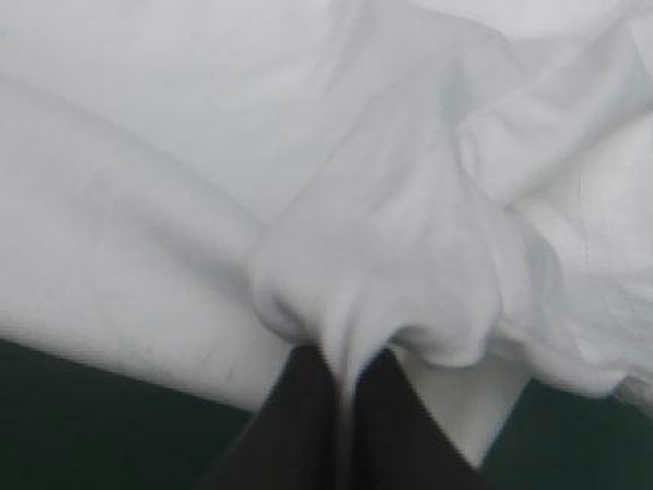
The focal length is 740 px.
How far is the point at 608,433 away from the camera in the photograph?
0.254 metres

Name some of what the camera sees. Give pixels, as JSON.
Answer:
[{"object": "T-shirt", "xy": [304, 102]}]

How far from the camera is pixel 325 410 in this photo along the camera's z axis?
4.02 inches

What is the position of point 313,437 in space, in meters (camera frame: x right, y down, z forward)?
(-0.002, 0.023, 0.092)

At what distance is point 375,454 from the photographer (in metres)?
0.088

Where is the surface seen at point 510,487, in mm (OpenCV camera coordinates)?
(63, 83, 262)

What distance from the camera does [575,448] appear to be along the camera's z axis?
0.257 m

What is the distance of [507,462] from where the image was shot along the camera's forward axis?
0.263 metres

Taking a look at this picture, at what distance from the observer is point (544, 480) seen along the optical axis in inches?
10.20

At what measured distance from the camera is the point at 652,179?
0.774ft

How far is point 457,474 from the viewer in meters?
0.083
